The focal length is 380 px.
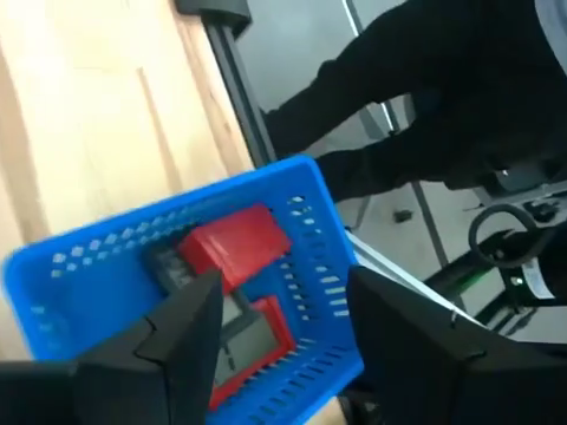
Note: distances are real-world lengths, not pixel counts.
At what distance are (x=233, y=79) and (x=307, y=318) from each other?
172 mm

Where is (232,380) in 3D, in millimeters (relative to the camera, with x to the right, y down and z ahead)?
(-28, 91, 205)

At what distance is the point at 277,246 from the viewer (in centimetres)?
22.2

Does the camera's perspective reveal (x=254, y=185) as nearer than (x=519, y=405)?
No

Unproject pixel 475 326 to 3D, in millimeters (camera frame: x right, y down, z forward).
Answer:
(35, 21, 72)

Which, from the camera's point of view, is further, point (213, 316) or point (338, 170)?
point (338, 170)

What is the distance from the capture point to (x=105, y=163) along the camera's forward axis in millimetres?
206

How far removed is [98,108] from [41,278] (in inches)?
4.22

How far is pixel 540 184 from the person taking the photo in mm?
985

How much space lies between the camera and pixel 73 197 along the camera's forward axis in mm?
192

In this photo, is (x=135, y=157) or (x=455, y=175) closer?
(x=135, y=157)

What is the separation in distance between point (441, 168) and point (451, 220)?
2.871ft

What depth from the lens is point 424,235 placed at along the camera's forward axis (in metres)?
1.721

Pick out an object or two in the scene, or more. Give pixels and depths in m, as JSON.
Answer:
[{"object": "blue tray", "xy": [52, 266], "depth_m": 0.142}]

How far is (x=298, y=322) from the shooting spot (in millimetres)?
239

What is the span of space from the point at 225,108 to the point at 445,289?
0.246 meters

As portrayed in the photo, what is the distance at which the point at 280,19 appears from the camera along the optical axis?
161.8cm

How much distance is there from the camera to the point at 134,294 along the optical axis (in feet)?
0.648
